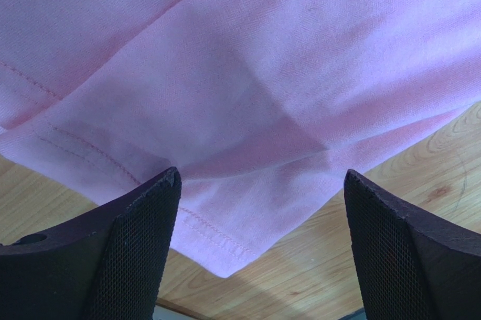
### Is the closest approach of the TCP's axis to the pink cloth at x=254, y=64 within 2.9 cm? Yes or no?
No.

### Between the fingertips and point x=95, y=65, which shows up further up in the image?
Point x=95, y=65.

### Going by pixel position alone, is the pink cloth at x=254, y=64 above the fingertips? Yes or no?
Yes.

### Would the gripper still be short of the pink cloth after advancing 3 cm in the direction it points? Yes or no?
No.

